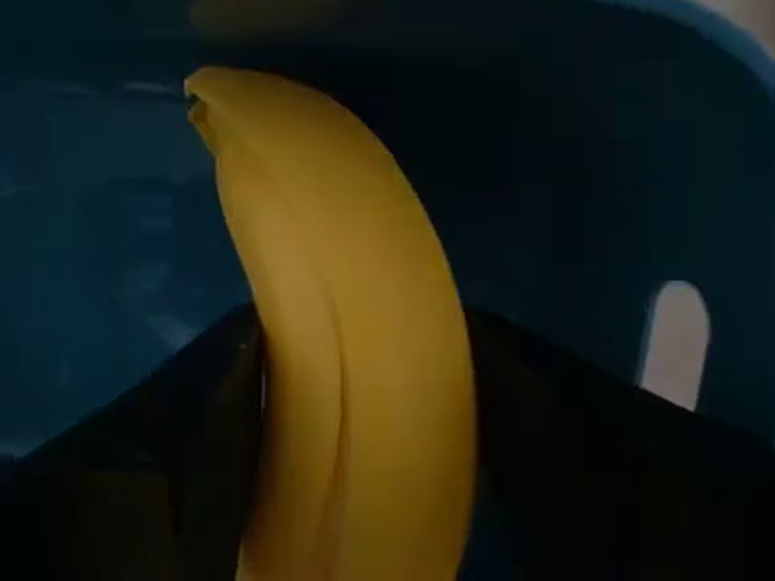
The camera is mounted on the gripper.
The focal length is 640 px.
The distance from the camera to the dark teal tupperware seen at x=734, y=166 comes out to 76 millimetres.
Aiming the tool tip at the yellow banana seen at x=339, y=325 without moving forward requires 5 millimetres left and 14 millimetres up.
Compared with the fingertips, the dark teal tupperware seen at x=734, y=166 sits off to the side by 41 millimetres right.
